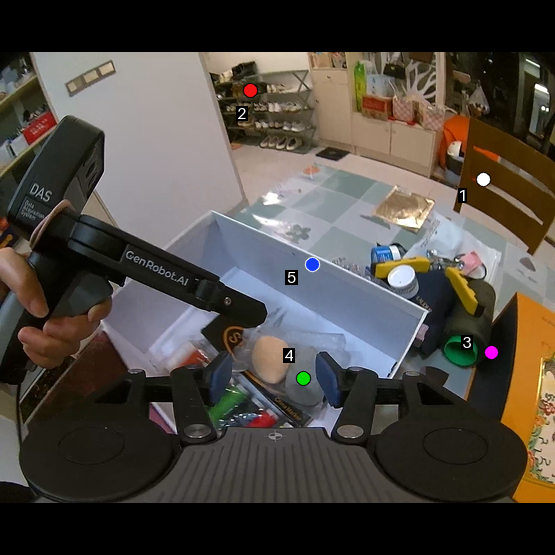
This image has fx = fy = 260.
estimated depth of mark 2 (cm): 209.3
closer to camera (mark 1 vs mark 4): mark 4
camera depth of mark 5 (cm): 25.5
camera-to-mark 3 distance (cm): 20.6
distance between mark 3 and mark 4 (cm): 21.3
